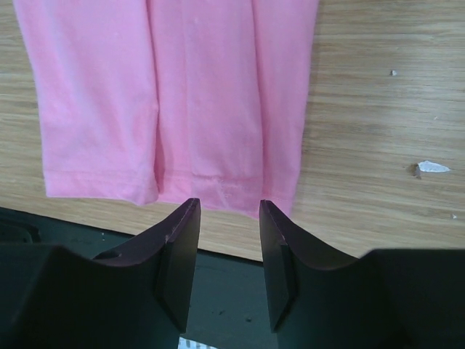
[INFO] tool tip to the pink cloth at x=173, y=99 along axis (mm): 90
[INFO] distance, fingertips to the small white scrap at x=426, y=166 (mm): 124
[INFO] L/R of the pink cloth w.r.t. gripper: left
